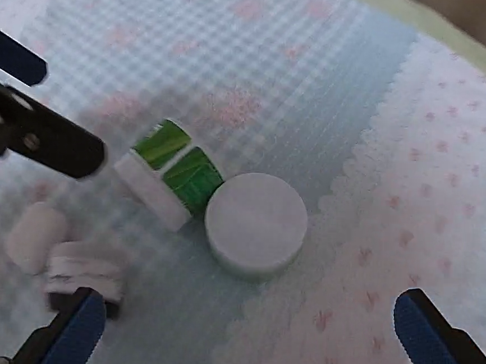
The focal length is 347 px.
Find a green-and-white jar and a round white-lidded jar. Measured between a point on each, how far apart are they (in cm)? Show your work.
Green-and-white jar: pixel (172, 172), depth ~ 21.3 cm
Round white-lidded jar: pixel (256, 225), depth ~ 22.0 cm
Difference in the image plane ~ 6.3 cm
Depth difference = 22.0 - 21.3 = 0.7 cm
Straight-line distance = sqrt(difference in the image plane**2 + depth difference**2) = sqrt(6.3**2 + 0.7**2) = 6.3 cm
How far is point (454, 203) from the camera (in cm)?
27.4
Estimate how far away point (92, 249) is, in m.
0.21
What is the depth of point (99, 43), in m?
0.34
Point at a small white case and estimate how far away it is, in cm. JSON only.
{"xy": [36, 237], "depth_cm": 23.4}
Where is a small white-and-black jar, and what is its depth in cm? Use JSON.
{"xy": [86, 273], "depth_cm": 19.6}
